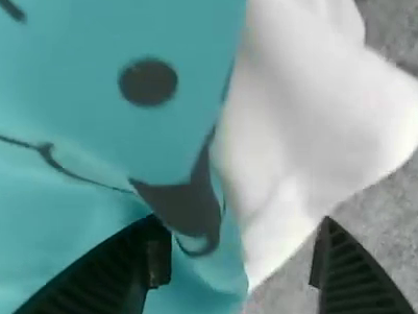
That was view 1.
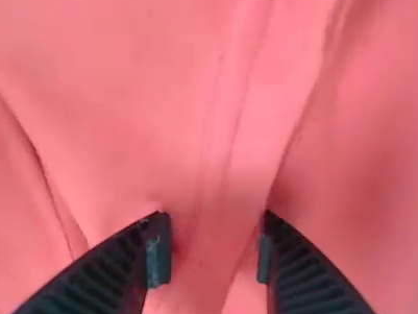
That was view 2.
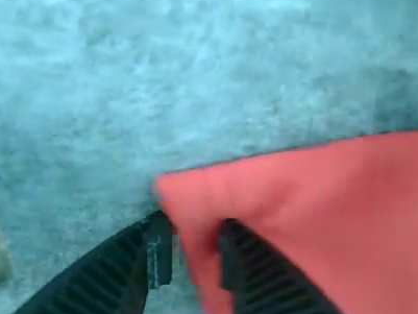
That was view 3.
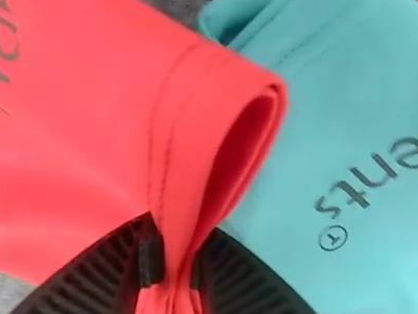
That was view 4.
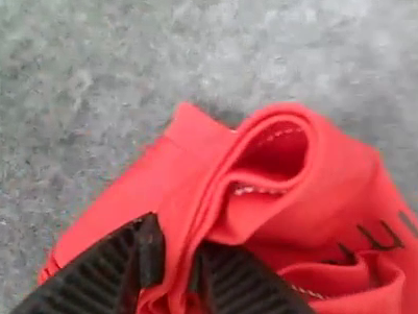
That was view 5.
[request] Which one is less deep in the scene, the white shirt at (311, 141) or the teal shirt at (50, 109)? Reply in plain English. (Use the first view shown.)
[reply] It looks like the teal shirt is nearer.
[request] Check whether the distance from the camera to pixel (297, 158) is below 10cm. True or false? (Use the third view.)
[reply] false
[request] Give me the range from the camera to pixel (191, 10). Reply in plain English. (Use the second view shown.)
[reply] That's 11.7cm.
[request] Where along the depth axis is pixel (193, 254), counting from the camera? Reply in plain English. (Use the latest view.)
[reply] That's 12.2cm.
